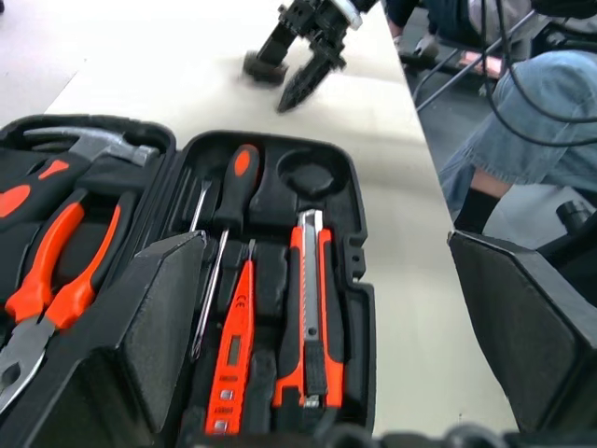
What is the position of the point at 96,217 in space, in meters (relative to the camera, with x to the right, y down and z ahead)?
(-0.137, -0.005, 0.249)

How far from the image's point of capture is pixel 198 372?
192 mm

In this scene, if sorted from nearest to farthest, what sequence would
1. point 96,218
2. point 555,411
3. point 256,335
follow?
point 555,411 → point 256,335 → point 96,218

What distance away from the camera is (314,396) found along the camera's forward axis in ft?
0.620

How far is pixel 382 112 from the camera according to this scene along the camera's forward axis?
0.393m

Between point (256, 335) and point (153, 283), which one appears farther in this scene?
point (256, 335)

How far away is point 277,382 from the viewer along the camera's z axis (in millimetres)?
191

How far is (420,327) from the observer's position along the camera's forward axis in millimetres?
237

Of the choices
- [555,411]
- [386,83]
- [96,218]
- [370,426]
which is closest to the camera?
[555,411]

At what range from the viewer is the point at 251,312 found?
211mm

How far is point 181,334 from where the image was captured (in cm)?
8.3

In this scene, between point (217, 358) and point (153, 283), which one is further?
point (217, 358)

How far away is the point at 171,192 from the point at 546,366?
235mm

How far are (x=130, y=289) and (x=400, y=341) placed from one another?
197 mm

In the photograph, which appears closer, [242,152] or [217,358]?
[217,358]

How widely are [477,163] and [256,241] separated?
0.827m

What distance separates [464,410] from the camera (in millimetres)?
206

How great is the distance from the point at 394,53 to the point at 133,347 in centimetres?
51.6

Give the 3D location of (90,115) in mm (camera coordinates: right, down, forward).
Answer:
(-170, -91, 300)

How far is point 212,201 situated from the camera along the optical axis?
26.4 centimetres

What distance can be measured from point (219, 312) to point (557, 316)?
0.592 ft

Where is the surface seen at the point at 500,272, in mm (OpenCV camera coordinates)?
(43, 10, 78)

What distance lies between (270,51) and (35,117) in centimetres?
22.4
